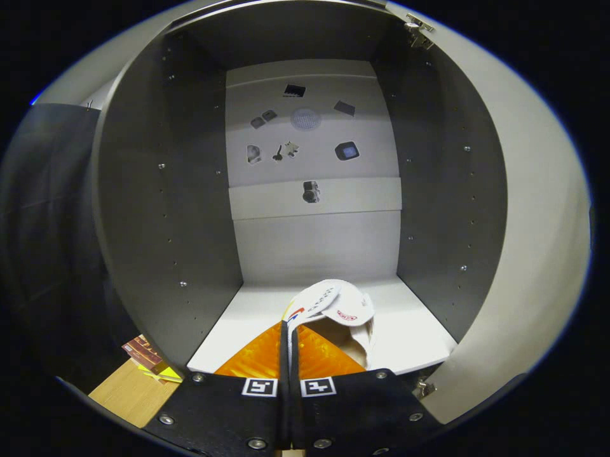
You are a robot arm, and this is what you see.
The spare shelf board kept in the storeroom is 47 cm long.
### Could you tell me how far apart the spot at [164, 210] and pixel [403, 204] really are? [cm] No need to be exact.
~39 centimetres

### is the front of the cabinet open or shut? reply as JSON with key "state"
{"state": "open"}

### So how far away from us is pixel [288, 335] in this picture? [cm] No need to be exact.
~12 centimetres

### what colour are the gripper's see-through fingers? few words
Translucent orange

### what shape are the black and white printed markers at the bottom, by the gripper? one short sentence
The printed markers are square.

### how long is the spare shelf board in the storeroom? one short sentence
The spare shelf board is 47 cm long.

